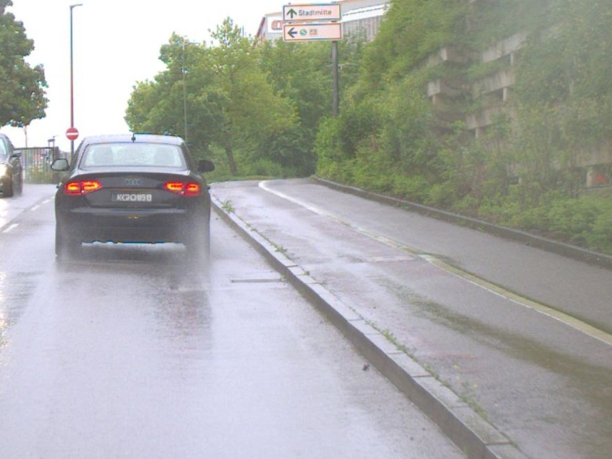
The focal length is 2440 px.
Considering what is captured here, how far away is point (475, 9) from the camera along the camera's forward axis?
4612cm

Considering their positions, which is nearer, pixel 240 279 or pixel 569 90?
pixel 240 279

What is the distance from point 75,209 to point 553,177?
19.5 feet

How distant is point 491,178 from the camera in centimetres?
3327

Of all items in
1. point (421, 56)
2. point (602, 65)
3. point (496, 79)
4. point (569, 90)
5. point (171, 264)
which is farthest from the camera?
point (421, 56)

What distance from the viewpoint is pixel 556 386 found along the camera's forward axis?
12.8 m

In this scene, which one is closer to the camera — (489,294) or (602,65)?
(489,294)

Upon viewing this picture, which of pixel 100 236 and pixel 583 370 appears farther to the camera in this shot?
pixel 100 236

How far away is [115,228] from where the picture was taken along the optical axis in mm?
26419

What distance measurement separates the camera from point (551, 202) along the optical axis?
28.1 m

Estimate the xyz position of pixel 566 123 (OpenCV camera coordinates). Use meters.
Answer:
(3.34, -1.36, 31.58)

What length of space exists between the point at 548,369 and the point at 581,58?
18653mm

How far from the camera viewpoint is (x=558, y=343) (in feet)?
49.9

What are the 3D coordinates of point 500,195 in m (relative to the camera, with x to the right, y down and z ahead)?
(2.64, -0.46, 33.43)

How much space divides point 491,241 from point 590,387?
14.6 metres

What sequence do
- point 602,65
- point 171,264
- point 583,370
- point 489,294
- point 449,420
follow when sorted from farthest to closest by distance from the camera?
point 602,65 > point 171,264 > point 489,294 > point 583,370 > point 449,420

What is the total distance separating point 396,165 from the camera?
151 ft

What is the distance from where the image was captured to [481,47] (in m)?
45.2

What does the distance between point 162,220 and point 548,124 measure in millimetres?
8498

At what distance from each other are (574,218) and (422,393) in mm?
12744

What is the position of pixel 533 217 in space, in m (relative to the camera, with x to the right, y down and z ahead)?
(2.70, -0.14, 29.24)

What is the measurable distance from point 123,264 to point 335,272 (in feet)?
12.2

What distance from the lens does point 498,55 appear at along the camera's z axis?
45203 mm
